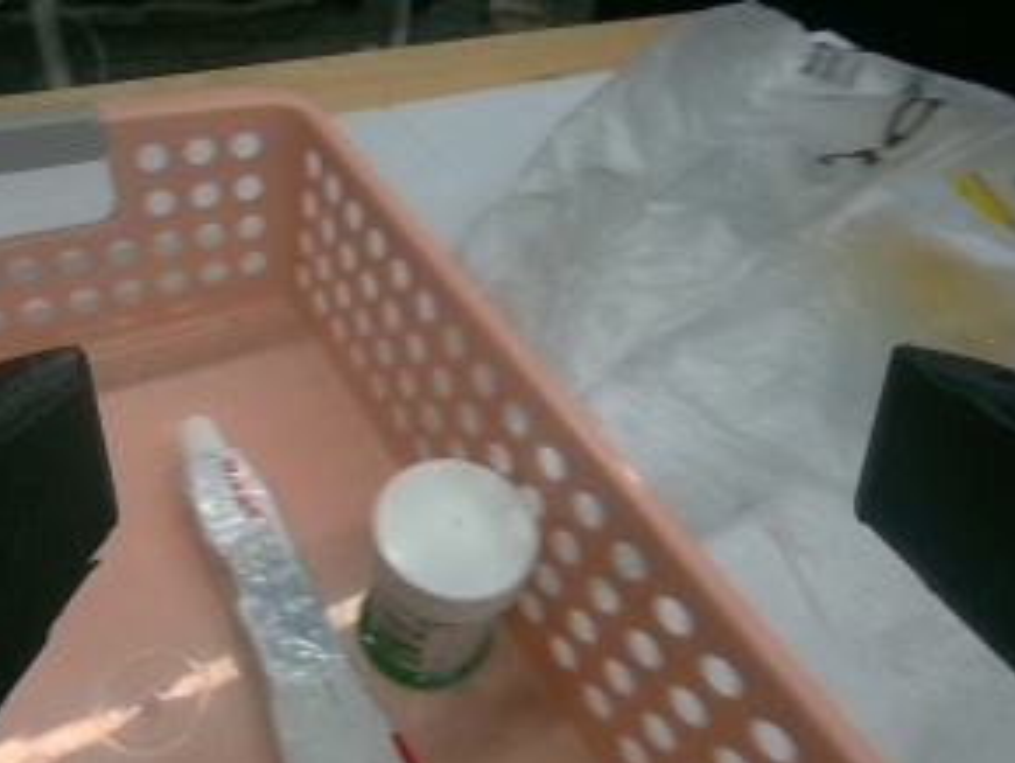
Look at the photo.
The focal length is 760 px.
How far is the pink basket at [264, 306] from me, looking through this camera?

29.5 centimetres.

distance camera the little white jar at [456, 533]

18.2 centimetres.

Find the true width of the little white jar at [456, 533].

3.4 centimetres.

